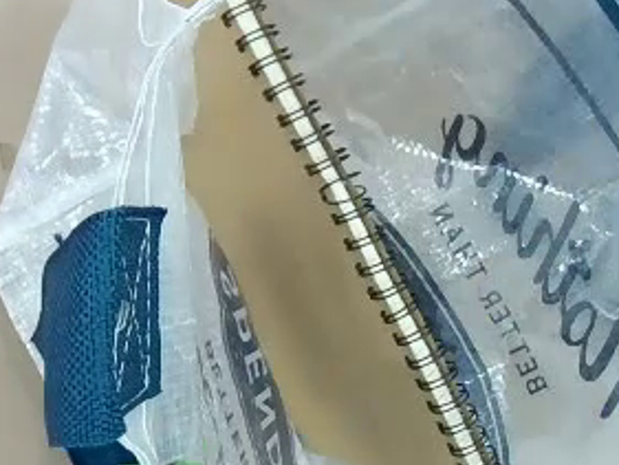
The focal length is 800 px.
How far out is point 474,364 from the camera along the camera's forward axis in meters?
0.312

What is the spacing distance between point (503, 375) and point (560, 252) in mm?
54

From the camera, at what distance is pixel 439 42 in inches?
10.85

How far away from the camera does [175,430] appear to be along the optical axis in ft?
0.458

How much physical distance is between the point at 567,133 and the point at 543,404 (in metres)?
0.107

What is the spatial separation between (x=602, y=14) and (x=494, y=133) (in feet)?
0.224

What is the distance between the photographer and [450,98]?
0.963 feet

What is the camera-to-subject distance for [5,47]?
1.115ft

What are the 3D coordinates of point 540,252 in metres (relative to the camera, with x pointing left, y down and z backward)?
(-0.090, 0.007, -0.301)

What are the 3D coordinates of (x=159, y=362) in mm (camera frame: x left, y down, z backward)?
(27, 23, -139)

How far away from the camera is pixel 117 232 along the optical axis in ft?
0.467

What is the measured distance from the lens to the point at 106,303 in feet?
0.455

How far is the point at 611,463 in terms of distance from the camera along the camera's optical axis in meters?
0.300

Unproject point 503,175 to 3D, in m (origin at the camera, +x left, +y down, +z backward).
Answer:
(-0.075, -0.023, -0.304)

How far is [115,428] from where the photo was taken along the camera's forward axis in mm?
132
